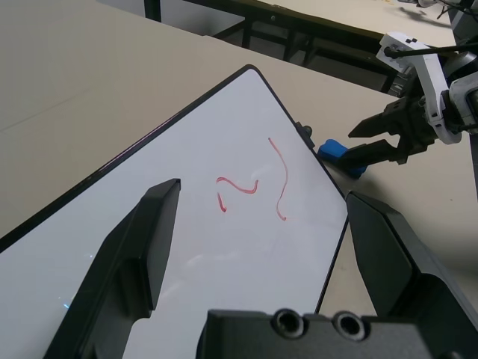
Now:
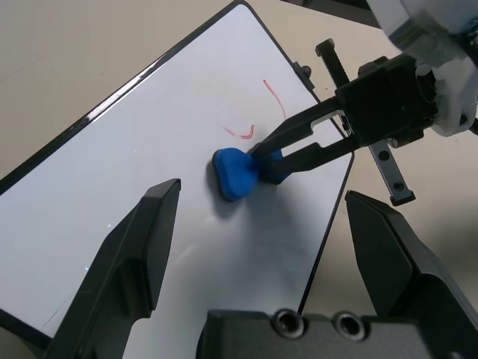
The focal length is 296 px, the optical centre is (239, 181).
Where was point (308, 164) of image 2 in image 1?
moved
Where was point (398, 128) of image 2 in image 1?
moved
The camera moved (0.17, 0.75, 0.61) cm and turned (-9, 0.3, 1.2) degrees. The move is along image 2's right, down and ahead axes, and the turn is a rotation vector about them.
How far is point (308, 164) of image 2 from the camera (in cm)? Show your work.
Same point in image 1: it moved, so can't triangulate
Depth: about 22.8 cm
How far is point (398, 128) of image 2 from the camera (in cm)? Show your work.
Same point in image 1: it moved, so can't triangulate
Depth: about 19.7 cm
